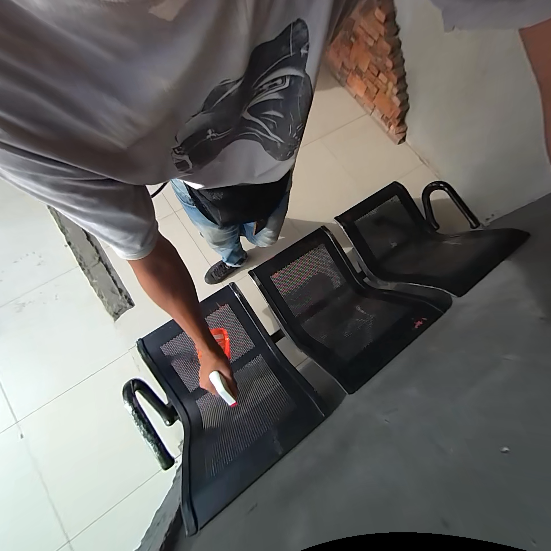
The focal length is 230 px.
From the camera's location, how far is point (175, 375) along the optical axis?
90.8 cm

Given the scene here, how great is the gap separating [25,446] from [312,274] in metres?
1.605

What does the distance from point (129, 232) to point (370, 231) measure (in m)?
1.649

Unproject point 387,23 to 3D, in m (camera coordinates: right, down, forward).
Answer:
(0.680, -1.529, 1.417)

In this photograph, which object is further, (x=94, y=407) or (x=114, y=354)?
(x=114, y=354)

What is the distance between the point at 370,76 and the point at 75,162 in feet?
6.929

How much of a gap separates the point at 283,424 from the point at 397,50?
2145mm

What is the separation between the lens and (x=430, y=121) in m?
1.399

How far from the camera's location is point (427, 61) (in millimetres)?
1319

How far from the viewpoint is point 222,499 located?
0.589 metres

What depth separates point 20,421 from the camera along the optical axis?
1110 millimetres

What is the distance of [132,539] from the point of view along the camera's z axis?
43.06 inches

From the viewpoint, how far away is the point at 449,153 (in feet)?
4.628

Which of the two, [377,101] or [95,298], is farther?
[377,101]

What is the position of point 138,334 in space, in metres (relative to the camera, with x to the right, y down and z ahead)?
(-0.745, 0.324, 1.274)

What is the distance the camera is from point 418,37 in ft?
4.478

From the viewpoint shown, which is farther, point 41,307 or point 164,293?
point 41,307

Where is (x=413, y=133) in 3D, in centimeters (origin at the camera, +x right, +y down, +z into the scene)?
(97.9, -101.2, 166.2)

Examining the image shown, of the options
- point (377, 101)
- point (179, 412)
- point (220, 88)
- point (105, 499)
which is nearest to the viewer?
point (220, 88)

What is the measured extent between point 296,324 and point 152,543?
0.752 meters

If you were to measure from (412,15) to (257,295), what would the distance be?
1.871 metres

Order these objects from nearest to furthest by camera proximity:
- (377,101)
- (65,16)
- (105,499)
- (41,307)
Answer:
(65,16) < (105,499) < (41,307) < (377,101)

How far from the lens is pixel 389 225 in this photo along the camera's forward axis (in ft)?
5.096
